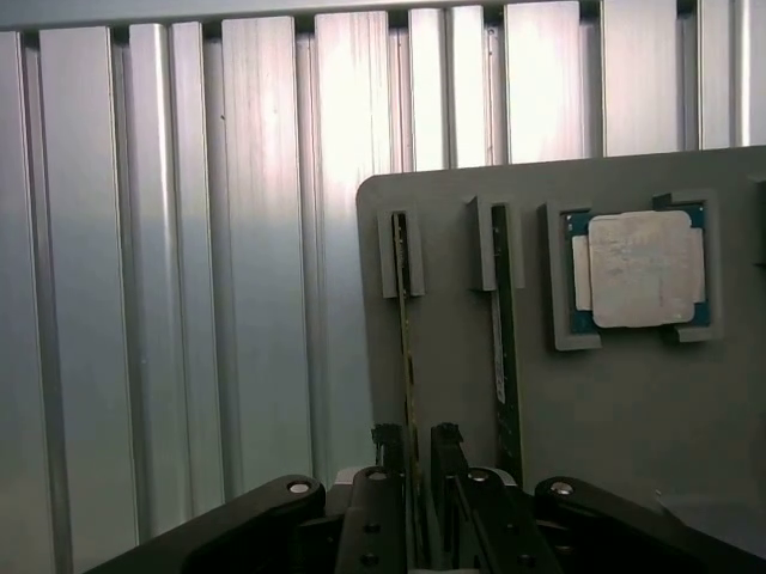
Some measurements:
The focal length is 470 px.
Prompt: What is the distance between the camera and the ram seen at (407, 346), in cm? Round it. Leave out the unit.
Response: 18

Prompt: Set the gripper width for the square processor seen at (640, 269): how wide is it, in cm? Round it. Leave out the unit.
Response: 4

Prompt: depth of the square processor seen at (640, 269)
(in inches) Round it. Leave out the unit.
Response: 7

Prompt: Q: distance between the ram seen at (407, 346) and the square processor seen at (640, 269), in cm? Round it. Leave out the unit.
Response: 9

